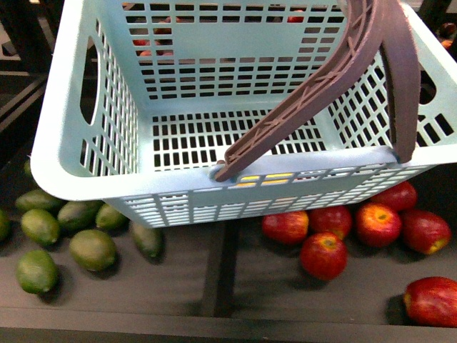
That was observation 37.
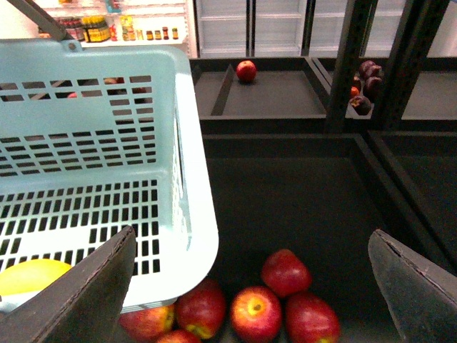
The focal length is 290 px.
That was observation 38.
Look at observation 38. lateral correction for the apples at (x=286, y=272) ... Right 80 millimeters
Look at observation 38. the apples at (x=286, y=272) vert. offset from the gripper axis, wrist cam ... Down 282 millimeters
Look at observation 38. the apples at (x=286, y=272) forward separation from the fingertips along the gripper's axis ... 231 millimeters
